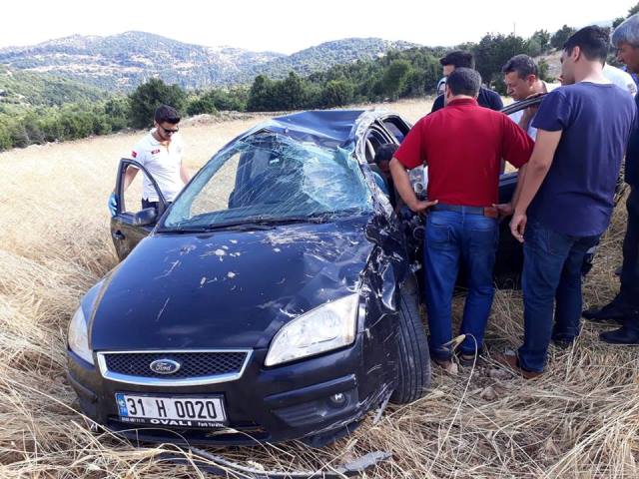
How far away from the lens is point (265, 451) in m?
2.04

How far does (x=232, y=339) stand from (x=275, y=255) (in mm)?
533

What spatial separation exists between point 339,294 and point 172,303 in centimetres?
72

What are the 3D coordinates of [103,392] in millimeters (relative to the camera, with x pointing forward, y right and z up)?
(1946, -883, -626)

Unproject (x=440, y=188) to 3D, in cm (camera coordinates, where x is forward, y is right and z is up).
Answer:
(261, 66, 28)

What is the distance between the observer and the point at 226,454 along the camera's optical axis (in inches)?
81.9

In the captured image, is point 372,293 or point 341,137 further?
point 341,137

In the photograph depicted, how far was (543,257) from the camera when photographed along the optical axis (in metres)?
2.46

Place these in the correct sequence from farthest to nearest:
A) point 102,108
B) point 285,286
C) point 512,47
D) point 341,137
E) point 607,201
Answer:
1. point 102,108
2. point 512,47
3. point 341,137
4. point 607,201
5. point 285,286

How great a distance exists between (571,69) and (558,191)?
0.61m

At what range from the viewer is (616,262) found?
3.95m

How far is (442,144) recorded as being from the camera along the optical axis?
2.53 meters

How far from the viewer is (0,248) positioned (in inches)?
202

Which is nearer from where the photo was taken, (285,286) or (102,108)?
(285,286)

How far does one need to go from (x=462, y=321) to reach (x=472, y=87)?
1.32 meters

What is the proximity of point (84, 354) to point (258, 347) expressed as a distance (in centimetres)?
84

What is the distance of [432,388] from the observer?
8.16ft

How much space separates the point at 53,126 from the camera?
3994 cm

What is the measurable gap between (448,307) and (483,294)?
21 cm

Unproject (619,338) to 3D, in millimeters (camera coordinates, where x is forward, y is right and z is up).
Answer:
(2867, 1804, -597)

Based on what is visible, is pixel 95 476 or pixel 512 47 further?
pixel 512 47

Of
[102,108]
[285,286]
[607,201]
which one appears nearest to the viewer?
[285,286]

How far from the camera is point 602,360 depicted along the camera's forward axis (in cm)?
270
